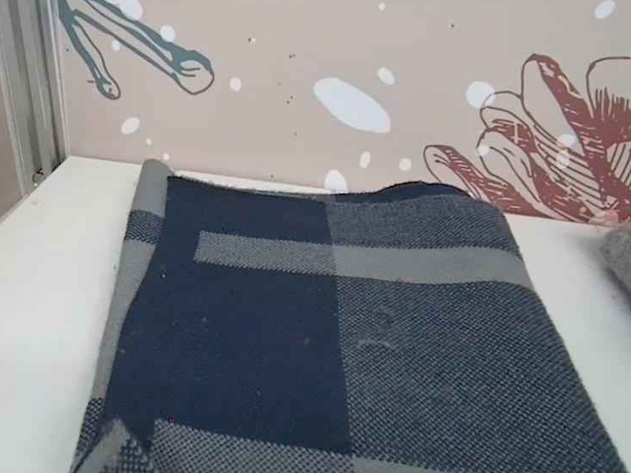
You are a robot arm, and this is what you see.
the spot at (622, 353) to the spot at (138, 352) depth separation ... 9 cm
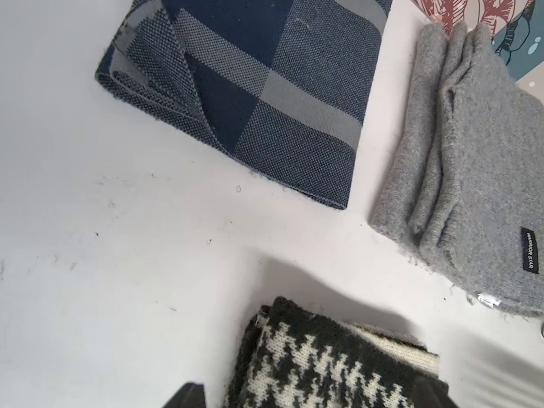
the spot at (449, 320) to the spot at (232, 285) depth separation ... 6 cm
